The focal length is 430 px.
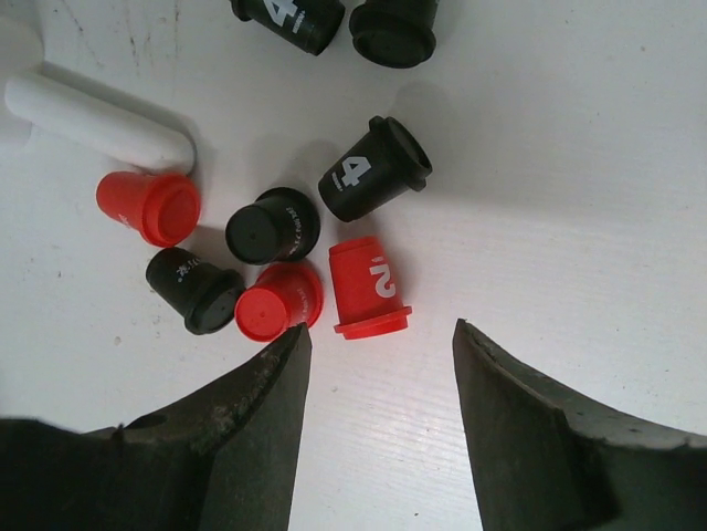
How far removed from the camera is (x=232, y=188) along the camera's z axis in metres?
0.22

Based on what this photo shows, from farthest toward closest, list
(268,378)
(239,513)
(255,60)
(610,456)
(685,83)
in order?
(255,60) → (685,83) → (268,378) → (239,513) → (610,456)

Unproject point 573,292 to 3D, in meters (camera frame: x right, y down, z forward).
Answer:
(0.101, 0.012, 0.197)

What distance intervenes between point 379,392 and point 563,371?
0.297ft

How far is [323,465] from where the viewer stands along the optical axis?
0.24m

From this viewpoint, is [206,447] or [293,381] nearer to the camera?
[206,447]

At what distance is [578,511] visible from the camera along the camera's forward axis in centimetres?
6.2

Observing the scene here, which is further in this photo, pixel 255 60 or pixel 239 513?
pixel 255 60

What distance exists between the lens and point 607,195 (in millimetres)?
187

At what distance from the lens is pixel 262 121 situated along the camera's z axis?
21.2cm

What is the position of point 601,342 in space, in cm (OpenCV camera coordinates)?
(11.4, 3.5, 19.9)

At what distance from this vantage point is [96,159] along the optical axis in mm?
235

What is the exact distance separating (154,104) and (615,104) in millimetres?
218

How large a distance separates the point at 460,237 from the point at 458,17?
9.6cm

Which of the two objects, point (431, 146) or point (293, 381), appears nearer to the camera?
point (293, 381)

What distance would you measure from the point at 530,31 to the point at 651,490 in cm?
18.9

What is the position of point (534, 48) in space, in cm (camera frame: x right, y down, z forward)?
(7.7, -9.3, 18.3)

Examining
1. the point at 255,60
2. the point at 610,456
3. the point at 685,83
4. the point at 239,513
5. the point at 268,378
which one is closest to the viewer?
the point at 610,456

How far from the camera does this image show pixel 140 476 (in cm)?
4.9

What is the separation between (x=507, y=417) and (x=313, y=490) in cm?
19.0

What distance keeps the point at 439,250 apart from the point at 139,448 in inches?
6.78

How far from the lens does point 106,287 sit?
248 mm

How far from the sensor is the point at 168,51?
0.707 ft
